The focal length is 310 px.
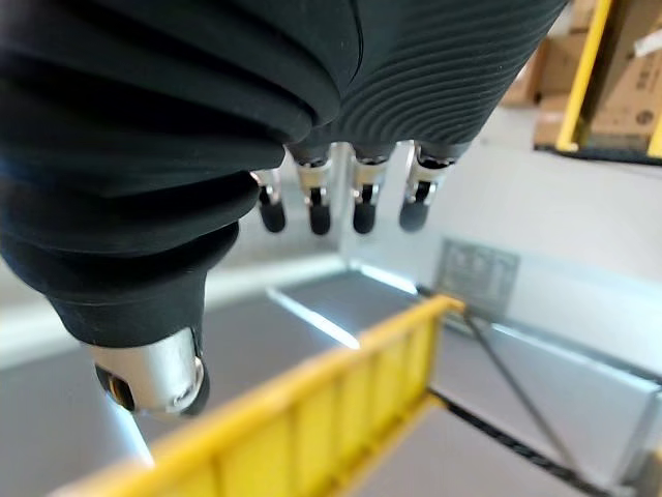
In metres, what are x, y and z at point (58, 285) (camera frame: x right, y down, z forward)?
(-0.044, 0.004, 0.052)

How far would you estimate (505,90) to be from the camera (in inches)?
3.33

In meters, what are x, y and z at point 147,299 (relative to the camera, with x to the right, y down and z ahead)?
(-0.034, 0.007, 0.060)

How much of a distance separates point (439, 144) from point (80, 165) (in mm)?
103

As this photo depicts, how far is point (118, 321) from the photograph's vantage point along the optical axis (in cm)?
6.1

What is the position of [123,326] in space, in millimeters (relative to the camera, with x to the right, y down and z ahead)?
(-40, 13, 62)

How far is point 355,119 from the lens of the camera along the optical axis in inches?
4.03

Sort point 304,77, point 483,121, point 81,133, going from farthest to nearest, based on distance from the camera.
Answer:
point 483,121
point 304,77
point 81,133

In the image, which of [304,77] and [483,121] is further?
[483,121]

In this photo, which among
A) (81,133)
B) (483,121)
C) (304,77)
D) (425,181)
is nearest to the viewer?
(81,133)

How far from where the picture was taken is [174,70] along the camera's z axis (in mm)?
43

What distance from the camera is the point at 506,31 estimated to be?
6.6 centimetres

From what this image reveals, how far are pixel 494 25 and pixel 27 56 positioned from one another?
0.080m

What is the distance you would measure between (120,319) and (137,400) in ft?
0.089

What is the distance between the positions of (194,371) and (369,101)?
9.1cm

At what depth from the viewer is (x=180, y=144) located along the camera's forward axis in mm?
47

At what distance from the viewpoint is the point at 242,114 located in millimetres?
56

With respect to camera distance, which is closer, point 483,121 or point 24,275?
point 24,275

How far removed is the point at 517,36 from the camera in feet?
0.221

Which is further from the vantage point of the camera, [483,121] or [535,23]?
[483,121]

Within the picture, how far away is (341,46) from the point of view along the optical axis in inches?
2.56
